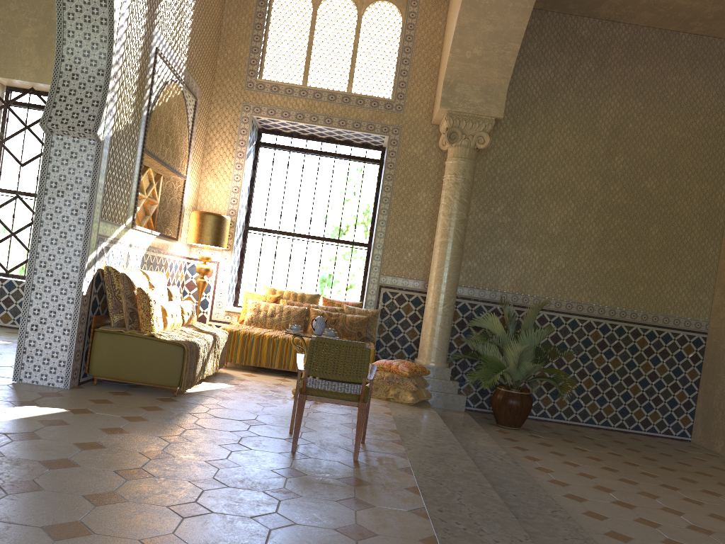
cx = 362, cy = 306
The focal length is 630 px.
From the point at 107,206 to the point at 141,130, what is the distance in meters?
1.51

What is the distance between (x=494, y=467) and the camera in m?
7.73

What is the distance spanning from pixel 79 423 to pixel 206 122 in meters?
7.95

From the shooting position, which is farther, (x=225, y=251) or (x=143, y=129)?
(x=225, y=251)

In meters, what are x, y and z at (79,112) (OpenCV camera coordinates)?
(-3.44, -2.37, 7.63)

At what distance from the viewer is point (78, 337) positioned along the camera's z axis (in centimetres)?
790

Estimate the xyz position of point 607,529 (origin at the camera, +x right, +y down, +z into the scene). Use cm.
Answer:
(256, 232, 655)

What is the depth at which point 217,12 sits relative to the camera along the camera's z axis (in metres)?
12.2

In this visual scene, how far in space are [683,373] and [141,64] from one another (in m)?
11.7

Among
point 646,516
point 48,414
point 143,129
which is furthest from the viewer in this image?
point 143,129

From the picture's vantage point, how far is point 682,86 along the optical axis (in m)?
12.9

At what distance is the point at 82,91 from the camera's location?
25.2 ft

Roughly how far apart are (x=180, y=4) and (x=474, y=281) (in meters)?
7.34

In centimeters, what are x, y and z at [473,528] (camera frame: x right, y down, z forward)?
(87, 174, 494)

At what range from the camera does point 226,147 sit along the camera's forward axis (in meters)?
12.7

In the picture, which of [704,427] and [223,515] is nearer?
[223,515]

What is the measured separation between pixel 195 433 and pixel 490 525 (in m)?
3.22

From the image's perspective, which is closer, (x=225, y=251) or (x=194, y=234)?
(x=194, y=234)

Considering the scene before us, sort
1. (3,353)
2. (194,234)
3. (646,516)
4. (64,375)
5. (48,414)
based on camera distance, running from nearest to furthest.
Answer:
1. (48,414)
2. (646,516)
3. (64,375)
4. (3,353)
5. (194,234)

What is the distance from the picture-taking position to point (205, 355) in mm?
9212

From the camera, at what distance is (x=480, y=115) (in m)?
11.8

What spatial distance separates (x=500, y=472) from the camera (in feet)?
24.7

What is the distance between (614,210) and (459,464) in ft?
26.9
